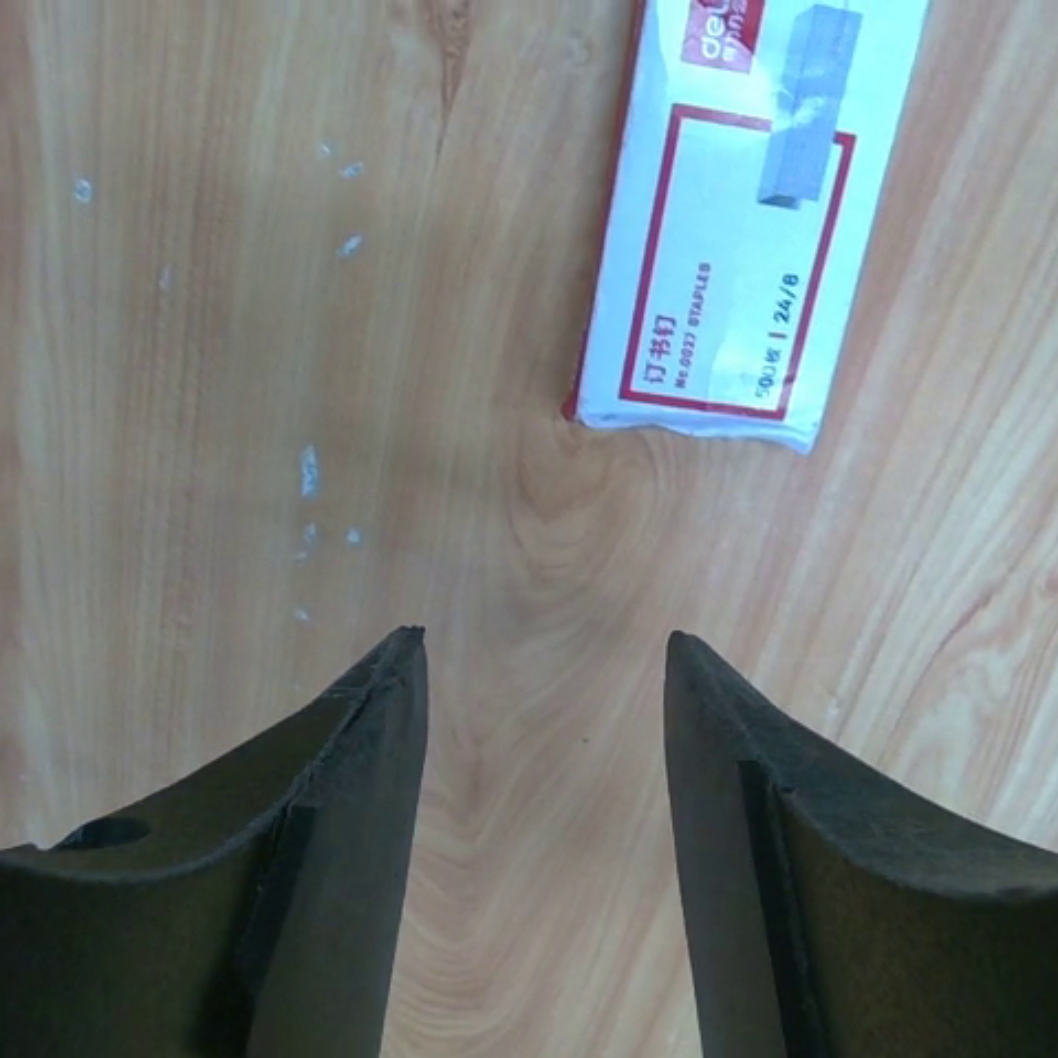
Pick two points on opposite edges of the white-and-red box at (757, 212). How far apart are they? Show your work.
Actual size ≈ 3.8 cm
Endpoints: (614, 188), (869, 232)
Apparent size = √((869 − 614)² + (232 − 188)²) = 259 px
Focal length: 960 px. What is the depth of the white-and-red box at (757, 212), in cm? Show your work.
Distance = focal length × actual size ÷ apparent size = 960 × 3.8 ÷ 259 = 14.1 cm
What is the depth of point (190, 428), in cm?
15.7
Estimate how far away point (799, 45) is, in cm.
12.9
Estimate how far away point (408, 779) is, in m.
0.126
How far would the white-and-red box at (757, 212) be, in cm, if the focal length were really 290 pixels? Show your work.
Distance = focal length × actual size ÷ apparent size = 290 × 3.8 ÷ 259 = 4.3 cm
